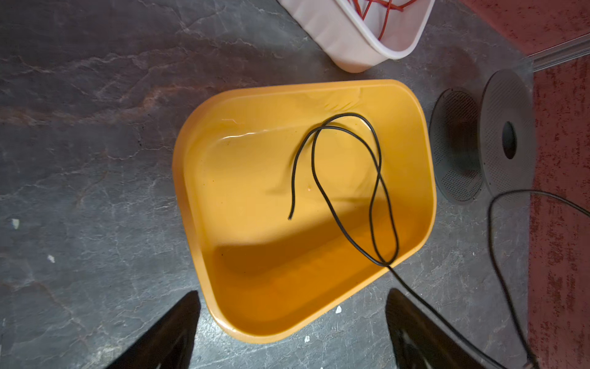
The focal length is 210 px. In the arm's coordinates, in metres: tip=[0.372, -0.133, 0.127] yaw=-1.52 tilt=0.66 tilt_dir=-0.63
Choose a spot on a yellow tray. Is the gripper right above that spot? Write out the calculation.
Yellow tray: pixel (279, 269)
Where the gripper would land: (236, 245)
Error right in the picture ≈ 0.043 m
Error up in the picture ≈ -0.026 m
Picture right, in the arm's axes = (cos(yaw), sin(yaw)) = (cos(-1.52), sin(-1.52)) = (0.051, -0.999)
Picture up, in the arm's axes = (-sin(yaw), cos(yaw)) = (0.999, 0.051)
Move = error right × picture right + error up × picture up = 0.043 × (0.051, -0.999) + (-0.026) × (0.999, 0.051) = (-0.024, -0.044) m
Goal = tip + move = (0.372, -0.133) + (-0.024, -0.044) = (0.348, -0.177) m
Distance to move = √((-0.024)² + (-0.044)²) = 0.050 m
Lined up (within 0.02 m)? 0.050 ≥ 0.02, so no
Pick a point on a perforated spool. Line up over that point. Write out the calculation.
Perforated spool: pixel (458, 177)
Where the gripper would land: (236, 245)
Error right in the picture ≈ 0.389 m
Error up in the picture ≈ 0.070 m
Picture right, in the arm's axes = (cos(yaw), sin(yaw)) = (cos(-1.52), sin(-1.52)) = (0.051, -0.999)
Picture up, in the arm's axes = (-sin(yaw), cos(yaw)) = (0.999, 0.051)
Move = error right × picture right + error up × picture up = 0.389 × (0.051, -0.999) + 0.070 × (0.999, 0.051) = (0.090, -0.385) m
Goal = tip + move = (0.372, -0.133) + (0.090, -0.385) = (0.462, -0.518) m
Distance to move = √(0.090² + (-0.385)²) = 0.395 m
Lined up before the move (within 0.02 m)? 0.395 ≥ 0.02, so no
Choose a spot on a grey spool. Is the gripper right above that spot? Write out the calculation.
Grey spool: pixel (507, 133)
Where the gripper would land: (236, 245)
Error right in the picture ≈ 0.416 m
Error up in the picture ≈ 0.134 m
Picture right, in the arm's axes = (cos(yaw), sin(yaw)) = (cos(-1.52), sin(-1.52)) = (0.051, -0.999)
Picture up, in the arm's axes = (-sin(yaw), cos(yaw)) = (0.999, 0.051)
Move = error right × picture right + error up × picture up = 0.416 × (0.051, -0.999) + 0.134 × (0.999, 0.051) = (0.155, -0.409) m
Goal = tip + move = (0.372, -0.133) + (0.155, -0.409) = (0.527, -0.542) m
Distance to move = √(0.155² + (-0.409)²) = 0.437 m
Lined up (within 0.02 m)? 0.437 ≥ 0.02, so no
